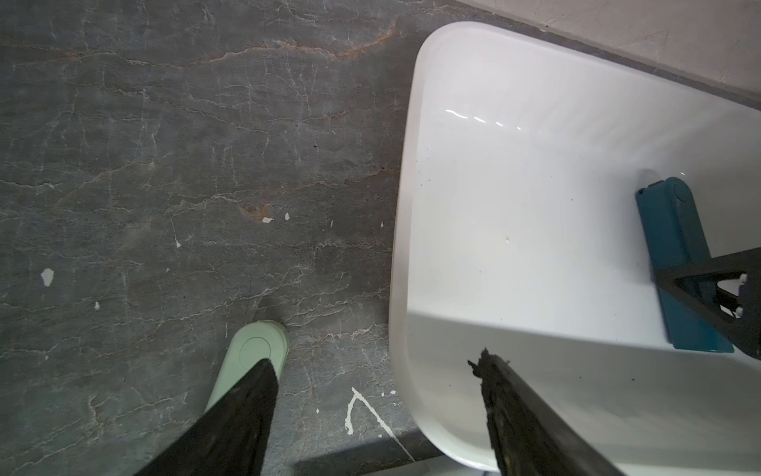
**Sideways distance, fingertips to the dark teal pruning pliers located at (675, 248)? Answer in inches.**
right by 9.9

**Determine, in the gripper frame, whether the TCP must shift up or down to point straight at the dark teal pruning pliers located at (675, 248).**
down

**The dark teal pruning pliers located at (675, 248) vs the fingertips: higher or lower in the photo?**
higher

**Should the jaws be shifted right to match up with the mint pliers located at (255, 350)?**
no

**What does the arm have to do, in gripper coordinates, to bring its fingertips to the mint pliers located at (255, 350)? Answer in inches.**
left by 2.7; down by 1.5; forward by 1.7

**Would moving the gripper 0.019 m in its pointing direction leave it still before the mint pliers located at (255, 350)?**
yes

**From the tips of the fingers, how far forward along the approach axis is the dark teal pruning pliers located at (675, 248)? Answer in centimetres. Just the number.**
13.2

